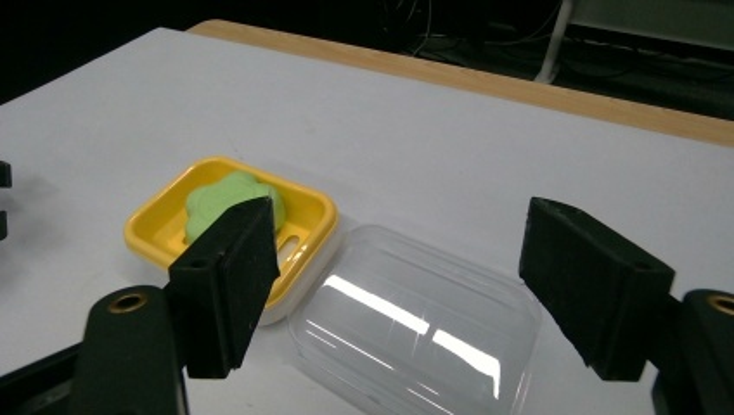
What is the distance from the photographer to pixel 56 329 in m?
0.242

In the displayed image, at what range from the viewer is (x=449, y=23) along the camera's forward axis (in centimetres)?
173.8

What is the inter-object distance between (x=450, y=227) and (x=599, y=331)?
20.2 cm

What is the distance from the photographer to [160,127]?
38.8 cm

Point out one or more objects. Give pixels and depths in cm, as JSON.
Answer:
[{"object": "dish", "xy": [168, 229], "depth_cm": 27.3}, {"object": "lid", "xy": [416, 319], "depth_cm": 22.8}]

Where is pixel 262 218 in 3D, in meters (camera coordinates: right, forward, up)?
(-0.024, 0.088, -0.003)

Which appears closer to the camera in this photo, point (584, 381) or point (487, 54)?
point (584, 381)

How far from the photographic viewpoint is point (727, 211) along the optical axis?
0.872 feet

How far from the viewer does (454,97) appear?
382 mm

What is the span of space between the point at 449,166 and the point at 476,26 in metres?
1.637

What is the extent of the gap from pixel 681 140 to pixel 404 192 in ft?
0.796

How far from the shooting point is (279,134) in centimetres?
36.3

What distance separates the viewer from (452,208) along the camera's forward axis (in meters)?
0.285

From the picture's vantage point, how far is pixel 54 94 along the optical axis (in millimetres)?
450

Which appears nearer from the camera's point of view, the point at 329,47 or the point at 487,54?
the point at 329,47

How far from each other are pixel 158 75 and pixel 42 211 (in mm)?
224

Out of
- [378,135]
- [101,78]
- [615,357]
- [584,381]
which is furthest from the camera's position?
[101,78]

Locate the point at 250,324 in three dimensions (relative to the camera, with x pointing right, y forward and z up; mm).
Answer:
(-25, 79, -25)
